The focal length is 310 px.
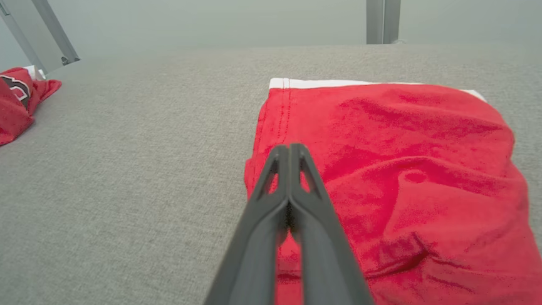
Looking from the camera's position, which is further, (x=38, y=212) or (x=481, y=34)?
(x=481, y=34)

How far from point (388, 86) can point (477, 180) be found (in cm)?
8.4

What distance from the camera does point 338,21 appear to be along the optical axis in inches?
27.59

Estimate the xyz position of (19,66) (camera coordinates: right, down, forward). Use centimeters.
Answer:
(-77.7, -26.5, 91.9)

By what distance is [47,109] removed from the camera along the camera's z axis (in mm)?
415

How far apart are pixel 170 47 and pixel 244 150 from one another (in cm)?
76.5

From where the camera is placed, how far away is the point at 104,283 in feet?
0.684

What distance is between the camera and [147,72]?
45.3 cm

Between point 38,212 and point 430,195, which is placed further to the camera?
point 38,212

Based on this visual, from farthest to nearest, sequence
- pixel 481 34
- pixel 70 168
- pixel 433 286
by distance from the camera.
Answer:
pixel 481 34
pixel 70 168
pixel 433 286

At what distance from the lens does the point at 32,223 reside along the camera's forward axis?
0.260 m

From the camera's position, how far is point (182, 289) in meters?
0.194

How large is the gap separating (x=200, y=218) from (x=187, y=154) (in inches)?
2.91

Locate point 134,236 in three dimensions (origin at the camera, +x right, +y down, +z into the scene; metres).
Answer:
(-0.098, 0.060, 0.227)

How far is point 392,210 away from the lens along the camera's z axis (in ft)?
0.503

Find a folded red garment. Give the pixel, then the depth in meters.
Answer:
(416, 173), 0.165 meters

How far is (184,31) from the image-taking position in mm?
853

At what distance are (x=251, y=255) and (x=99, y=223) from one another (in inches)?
8.67
